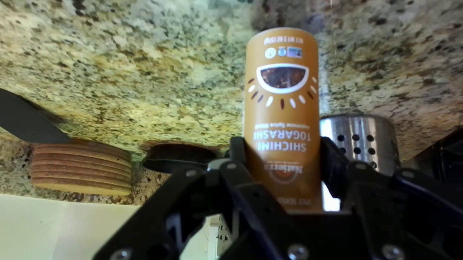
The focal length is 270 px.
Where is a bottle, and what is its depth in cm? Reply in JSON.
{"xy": [281, 108], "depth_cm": 14.9}
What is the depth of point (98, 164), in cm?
49.0
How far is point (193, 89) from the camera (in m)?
0.28
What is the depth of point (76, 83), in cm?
28.2
